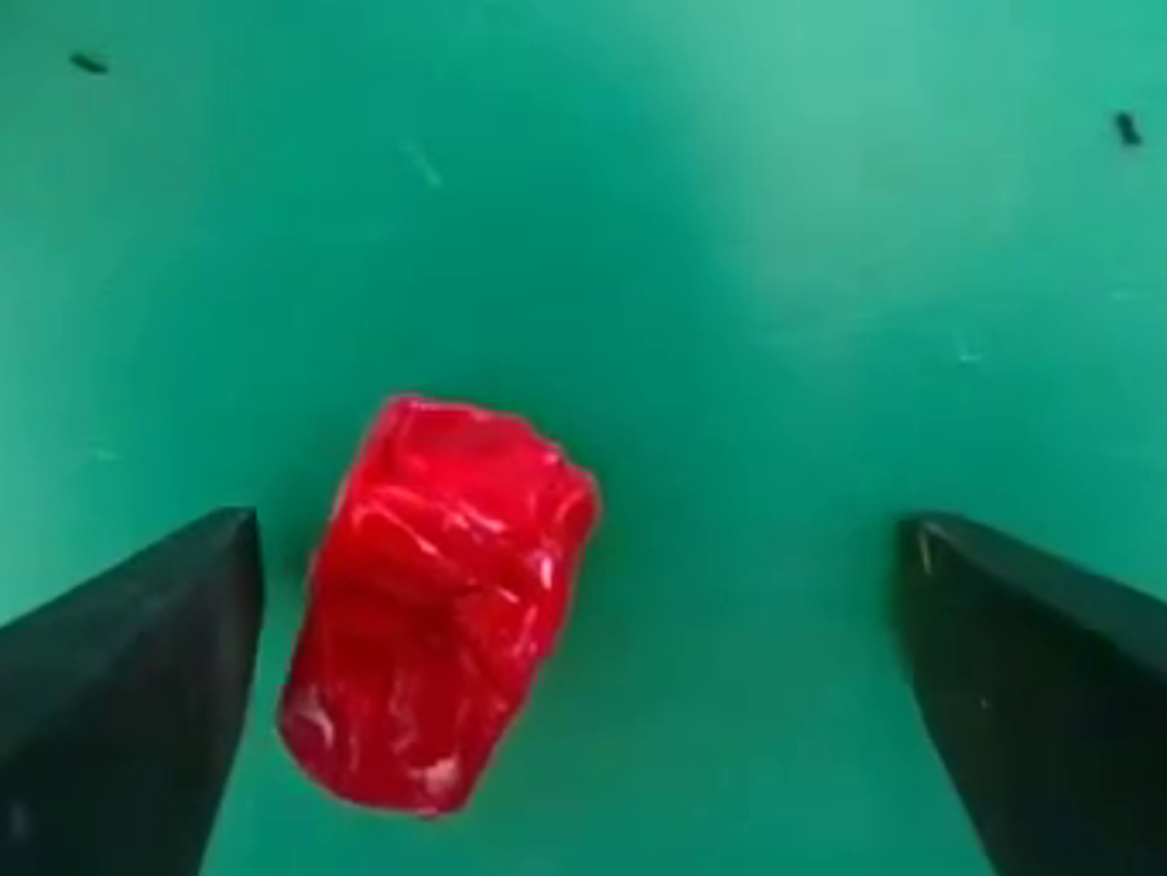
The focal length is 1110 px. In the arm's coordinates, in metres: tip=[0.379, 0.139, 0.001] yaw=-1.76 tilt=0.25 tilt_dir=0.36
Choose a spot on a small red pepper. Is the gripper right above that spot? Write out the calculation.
Small red pepper: pixel (432, 603)
Going straight down, the gripper lands at: (576, 562)
Offset right in the picture ≈ -0.012 m
Offset up in the picture ≈ 0.002 m
Picture right, in the arm's axes = (cos(yaw), sin(yaw)) = (cos(-1.76), sin(-1.76)) = (-0.188, -0.982)
Picture up, in the arm's axes = (-sin(yaw), cos(yaw)) = (0.982, -0.188)
Move = offset right × picture right + offset up × picture up = -0.012 × (-0.188, -0.982) + 0.002 × (0.982, -0.188) = (0.004, 0.011) m
New position = tip + move = (0.379, 0.139) + (0.004, 0.011) = (0.383, 0.150) m
Length of the move = √(0.004² + 0.011²) = 0.012 m
Lined up (within 0.02 m)? 0.012 < 0.02, so yes
